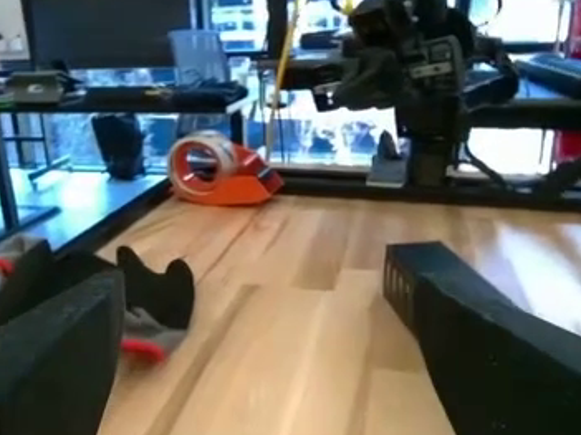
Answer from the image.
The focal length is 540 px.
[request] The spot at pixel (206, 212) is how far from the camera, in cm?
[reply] 70.9 cm
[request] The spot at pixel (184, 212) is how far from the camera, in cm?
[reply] 70.8 cm
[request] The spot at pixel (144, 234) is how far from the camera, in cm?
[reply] 63.7 cm
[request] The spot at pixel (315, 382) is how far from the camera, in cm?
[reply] 38.0 cm
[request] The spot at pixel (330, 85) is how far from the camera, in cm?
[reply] 63.6 cm
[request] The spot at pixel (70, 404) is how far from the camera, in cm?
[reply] 7.5 cm
